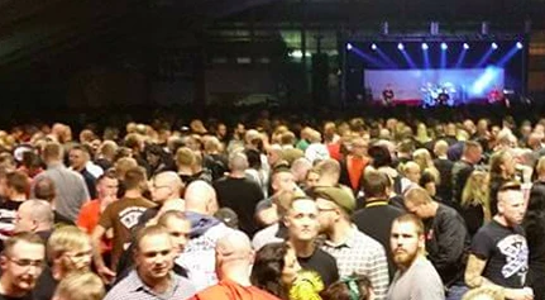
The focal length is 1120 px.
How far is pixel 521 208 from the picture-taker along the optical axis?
23.8 ft

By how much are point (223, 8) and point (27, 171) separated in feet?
83.1

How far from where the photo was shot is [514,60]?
3499 centimetres

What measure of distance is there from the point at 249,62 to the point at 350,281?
1250 inches

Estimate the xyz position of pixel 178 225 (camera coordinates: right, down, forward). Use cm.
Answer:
(-51, 42, 628)

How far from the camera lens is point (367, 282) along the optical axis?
5100mm

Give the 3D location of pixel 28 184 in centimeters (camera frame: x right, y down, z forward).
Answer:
(-195, 27, 923)

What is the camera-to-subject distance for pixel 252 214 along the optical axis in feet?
33.1

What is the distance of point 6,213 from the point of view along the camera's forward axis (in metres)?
8.81

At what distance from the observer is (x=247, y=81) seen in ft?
119

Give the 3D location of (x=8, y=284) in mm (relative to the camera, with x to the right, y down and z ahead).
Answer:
(-1264, 642, 5533)

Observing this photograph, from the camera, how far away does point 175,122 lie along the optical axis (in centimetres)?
2344

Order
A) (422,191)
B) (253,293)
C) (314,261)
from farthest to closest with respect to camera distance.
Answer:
(422,191), (314,261), (253,293)

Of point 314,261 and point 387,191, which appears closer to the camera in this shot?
point 314,261

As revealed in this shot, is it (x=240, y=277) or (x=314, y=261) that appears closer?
(x=240, y=277)

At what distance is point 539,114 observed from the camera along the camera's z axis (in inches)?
1043

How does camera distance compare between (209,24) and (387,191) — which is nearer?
(387,191)

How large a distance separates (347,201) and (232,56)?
94.0 ft

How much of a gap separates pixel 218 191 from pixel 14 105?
81.3ft

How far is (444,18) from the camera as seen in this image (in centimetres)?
3581

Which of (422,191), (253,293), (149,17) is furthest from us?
(149,17)

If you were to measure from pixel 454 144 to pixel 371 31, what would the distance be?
21909 millimetres

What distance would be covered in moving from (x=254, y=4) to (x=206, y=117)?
1092 centimetres
